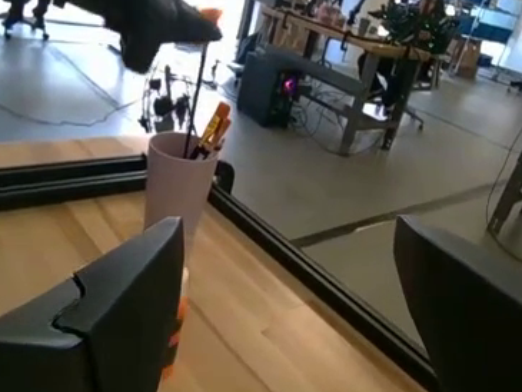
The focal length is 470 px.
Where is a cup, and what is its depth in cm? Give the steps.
Location: (180, 176)
Edge pixels: (147, 181), (206, 198)
Span in pixels = √((206 − 147)² + (198 − 181)²) = 61 px
Actual span ≈ 6.6 cm
Depth = focal length × actual span ÷ span in pixels = 470 × 6.6 ÷ 61 = 50.9 cm
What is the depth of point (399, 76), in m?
3.50
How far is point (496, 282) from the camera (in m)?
0.07
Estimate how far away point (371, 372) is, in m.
0.44
